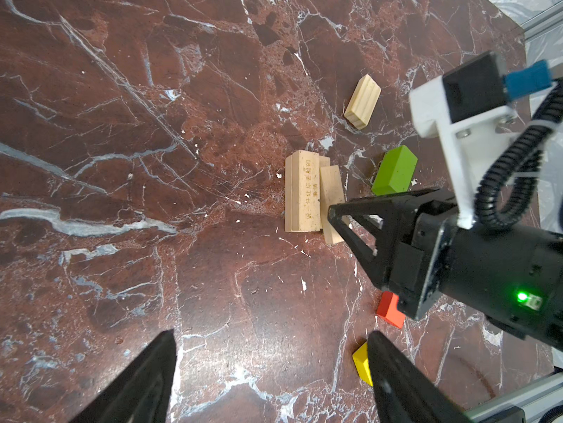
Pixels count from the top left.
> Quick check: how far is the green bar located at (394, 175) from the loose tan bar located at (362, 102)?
It comes to 9.4 cm.
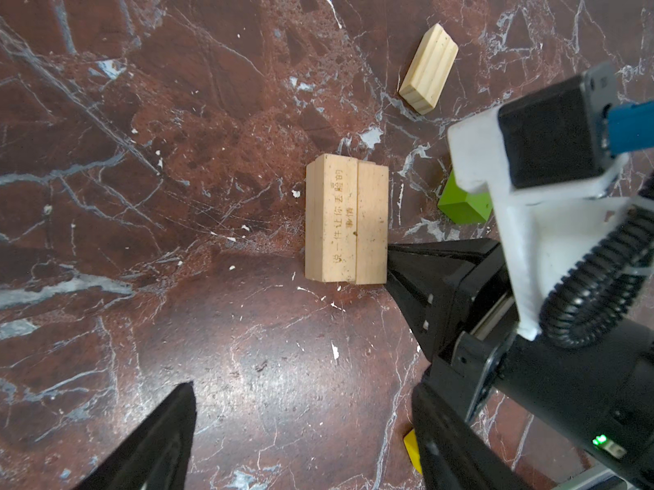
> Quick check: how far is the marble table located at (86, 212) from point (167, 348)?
It comes to 8.5 cm.
